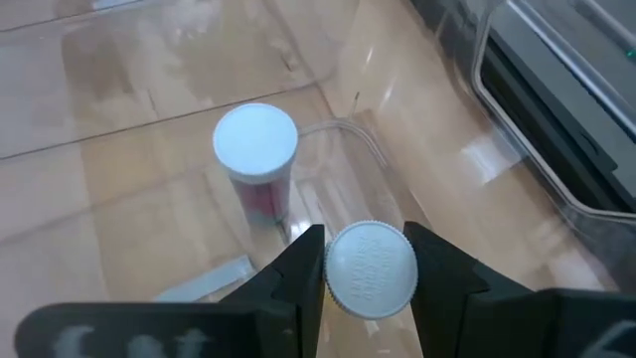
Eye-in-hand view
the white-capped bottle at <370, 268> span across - 2.4 centimeters
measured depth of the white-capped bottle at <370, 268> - 8.4 centimeters
